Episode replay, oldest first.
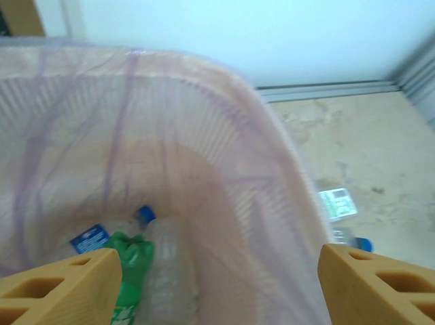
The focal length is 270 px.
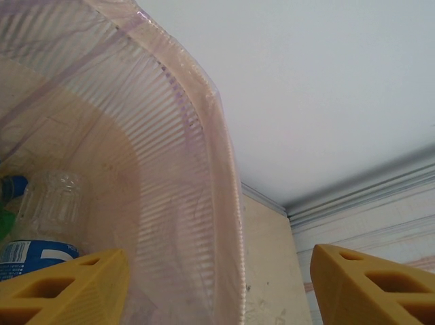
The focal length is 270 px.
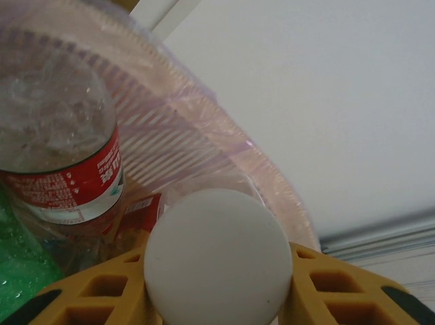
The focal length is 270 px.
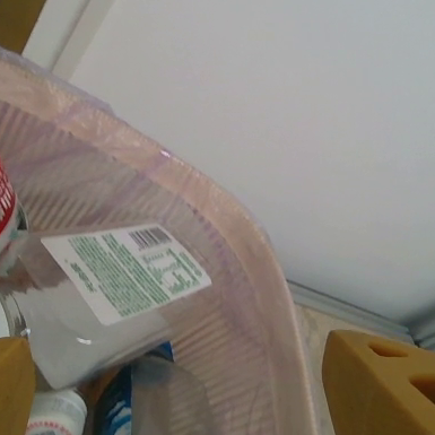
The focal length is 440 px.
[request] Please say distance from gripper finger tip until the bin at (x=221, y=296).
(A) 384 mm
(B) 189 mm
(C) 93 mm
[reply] (B)
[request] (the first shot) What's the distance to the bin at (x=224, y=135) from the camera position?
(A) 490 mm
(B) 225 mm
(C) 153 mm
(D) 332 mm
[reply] (B)
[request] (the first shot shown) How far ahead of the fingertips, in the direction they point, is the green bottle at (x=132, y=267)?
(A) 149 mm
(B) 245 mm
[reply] (A)
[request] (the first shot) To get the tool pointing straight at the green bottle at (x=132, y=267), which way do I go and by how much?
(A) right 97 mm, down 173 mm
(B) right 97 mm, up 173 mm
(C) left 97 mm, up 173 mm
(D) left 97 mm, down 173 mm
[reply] (D)
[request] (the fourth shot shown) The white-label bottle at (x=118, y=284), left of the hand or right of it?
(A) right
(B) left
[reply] (B)
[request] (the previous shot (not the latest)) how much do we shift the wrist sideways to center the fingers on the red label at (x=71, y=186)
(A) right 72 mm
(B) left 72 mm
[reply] (B)
